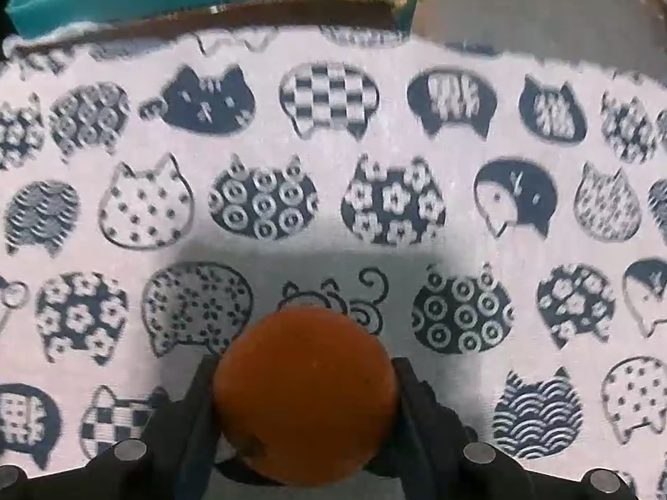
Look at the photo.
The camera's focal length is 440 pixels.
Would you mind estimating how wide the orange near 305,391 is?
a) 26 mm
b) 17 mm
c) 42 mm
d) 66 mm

c

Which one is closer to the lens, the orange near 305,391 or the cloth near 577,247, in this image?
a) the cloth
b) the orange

b

